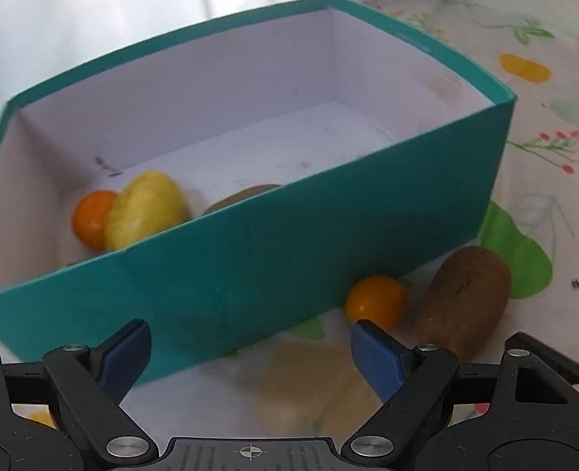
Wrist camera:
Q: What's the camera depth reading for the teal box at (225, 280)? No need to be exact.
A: 18 centimeters
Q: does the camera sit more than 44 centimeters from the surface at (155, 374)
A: no
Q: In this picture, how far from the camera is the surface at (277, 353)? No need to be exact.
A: 23 centimeters
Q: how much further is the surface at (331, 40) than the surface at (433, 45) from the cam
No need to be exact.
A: 10 centimeters
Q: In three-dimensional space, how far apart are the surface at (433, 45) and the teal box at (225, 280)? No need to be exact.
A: 20 centimeters
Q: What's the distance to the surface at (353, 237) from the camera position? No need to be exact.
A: 20 centimeters
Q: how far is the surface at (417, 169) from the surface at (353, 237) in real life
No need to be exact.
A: 4 centimeters
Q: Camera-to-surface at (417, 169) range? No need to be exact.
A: 18 centimeters
